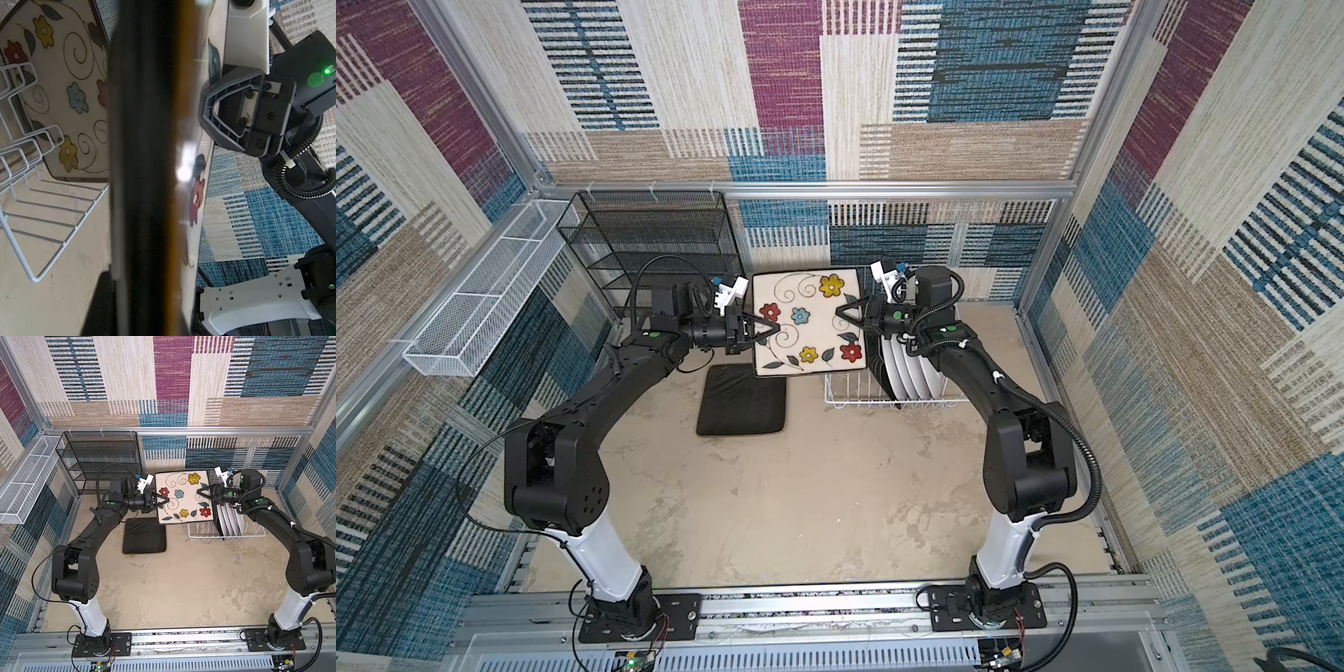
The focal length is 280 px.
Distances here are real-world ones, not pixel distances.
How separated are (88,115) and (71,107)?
3.0 centimetres

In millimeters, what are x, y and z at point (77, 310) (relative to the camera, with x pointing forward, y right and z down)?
(459, -146, 206)

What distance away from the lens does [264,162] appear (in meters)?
0.343

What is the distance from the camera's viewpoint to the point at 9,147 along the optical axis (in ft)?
1.228

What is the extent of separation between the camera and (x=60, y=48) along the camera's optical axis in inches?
11.09

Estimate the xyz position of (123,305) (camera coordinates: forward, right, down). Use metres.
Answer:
(0.065, -0.010, 0.028)

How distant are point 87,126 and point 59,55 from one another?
8.0 centimetres

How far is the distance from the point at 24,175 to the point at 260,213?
666 millimetres

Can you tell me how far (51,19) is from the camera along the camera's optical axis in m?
0.268

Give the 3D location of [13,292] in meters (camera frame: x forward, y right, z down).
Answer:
(0.353, -0.194, 0.144)

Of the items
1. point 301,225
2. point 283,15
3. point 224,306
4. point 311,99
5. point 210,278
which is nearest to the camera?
point 311,99

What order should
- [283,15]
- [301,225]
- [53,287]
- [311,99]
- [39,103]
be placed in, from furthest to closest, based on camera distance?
[301,225], [283,15], [53,287], [39,103], [311,99]

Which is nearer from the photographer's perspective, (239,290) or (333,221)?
(333,221)

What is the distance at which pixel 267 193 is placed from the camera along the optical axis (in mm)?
822

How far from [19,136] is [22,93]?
0.218 feet

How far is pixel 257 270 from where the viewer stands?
37.10 inches

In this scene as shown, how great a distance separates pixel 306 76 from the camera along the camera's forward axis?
0.964 feet

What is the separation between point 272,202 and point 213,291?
338 mm

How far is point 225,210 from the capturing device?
871 millimetres

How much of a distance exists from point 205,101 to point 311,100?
6.88 inches

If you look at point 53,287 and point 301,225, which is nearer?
point 53,287

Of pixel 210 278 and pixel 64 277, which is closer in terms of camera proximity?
pixel 64 277

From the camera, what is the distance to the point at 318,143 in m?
0.738
